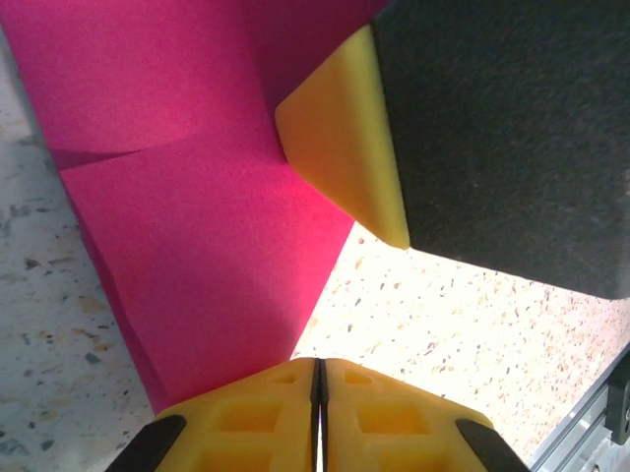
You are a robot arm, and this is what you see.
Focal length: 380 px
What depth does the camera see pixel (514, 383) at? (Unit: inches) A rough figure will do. about 7 inches
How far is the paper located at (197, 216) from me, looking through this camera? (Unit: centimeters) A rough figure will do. about 8 centimeters
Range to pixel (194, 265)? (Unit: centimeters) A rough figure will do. about 9 centimeters
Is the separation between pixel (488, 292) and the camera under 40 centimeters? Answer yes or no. yes
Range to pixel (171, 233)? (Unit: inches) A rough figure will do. about 3 inches
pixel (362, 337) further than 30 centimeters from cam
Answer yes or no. no
